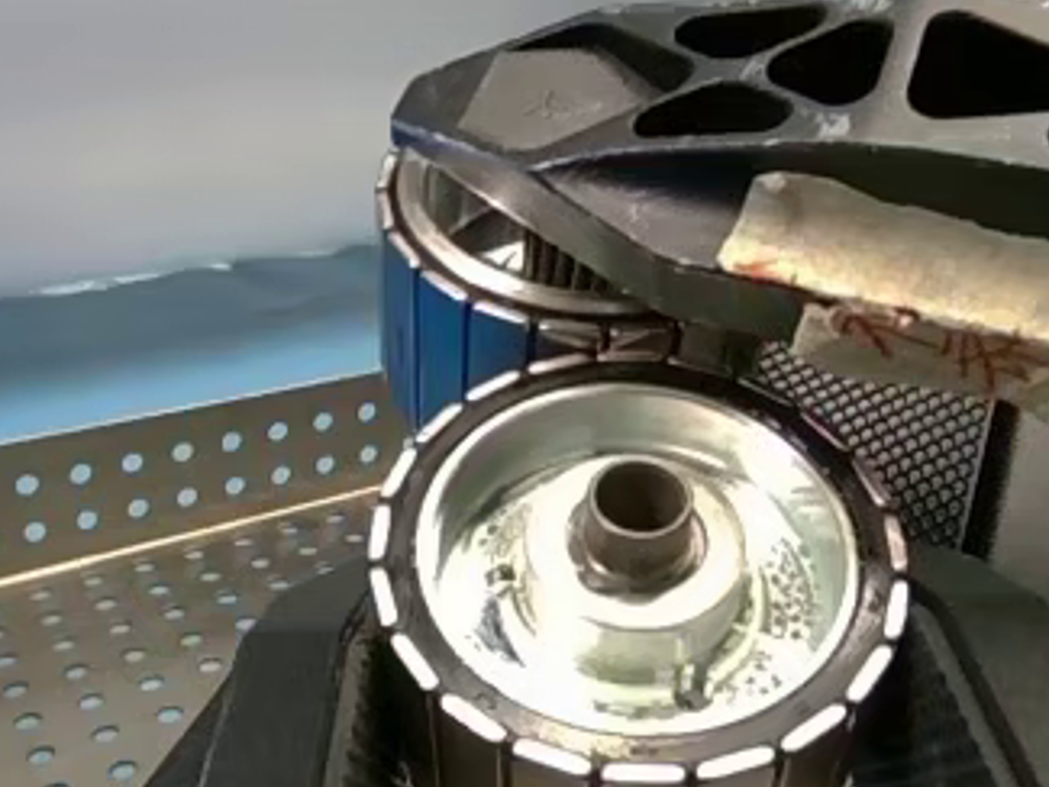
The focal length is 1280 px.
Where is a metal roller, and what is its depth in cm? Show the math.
Pixel: (640, 595)
Edge pixels: (373, 531), (852, 725)
Apparent size = sqrt((852 - 373)^2 + (725 - 531)^2) = 517 px
Real size: about 3.4 cm
Depth = focal length * real size / apparent size = 1280 * 3.4 / 517 = 8.4 cm
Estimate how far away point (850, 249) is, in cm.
8.3
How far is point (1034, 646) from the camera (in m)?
0.076
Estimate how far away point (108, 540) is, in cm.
38.6
